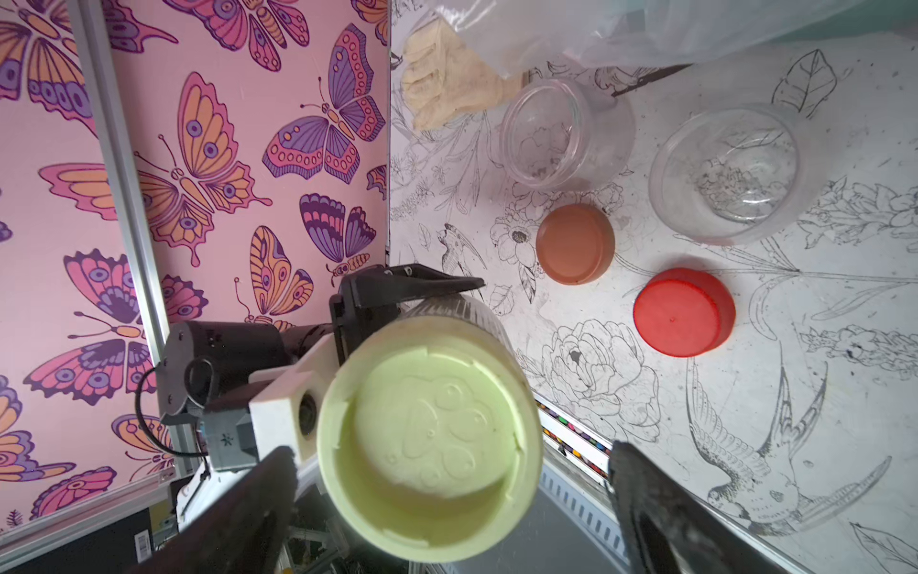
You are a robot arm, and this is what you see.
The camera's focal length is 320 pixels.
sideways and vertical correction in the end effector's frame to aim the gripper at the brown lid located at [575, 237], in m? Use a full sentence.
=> The in-plane displacement from the gripper axis to the brown lid located at [575, 237] amounts to 0.129 metres to the right and 0.026 metres down.
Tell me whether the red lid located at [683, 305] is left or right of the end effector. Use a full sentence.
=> To reach the red lid located at [683, 305], the hand has to go right.
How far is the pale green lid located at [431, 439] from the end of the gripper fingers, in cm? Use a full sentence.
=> The pale green lid located at [431, 439] is located 2.6 centimetres from the end effector's fingertips.
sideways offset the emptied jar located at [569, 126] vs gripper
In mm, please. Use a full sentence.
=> The sideways correction needed to align the end effector with the emptied jar located at [569, 126] is 88 millimetres to the right.
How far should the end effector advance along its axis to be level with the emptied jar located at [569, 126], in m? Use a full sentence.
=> The approach-axis offset between the TCP and the emptied jar located at [569, 126] is 0.209 metres.
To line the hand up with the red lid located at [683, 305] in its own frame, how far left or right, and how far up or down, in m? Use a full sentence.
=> The in-plane displacement from the gripper axis to the red lid located at [683, 305] amounts to 0.191 metres to the right and 0.048 metres down.
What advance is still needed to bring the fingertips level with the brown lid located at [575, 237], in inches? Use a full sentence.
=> To be level with the brown lid located at [575, 237], the gripper must still advance 10.4 inches.
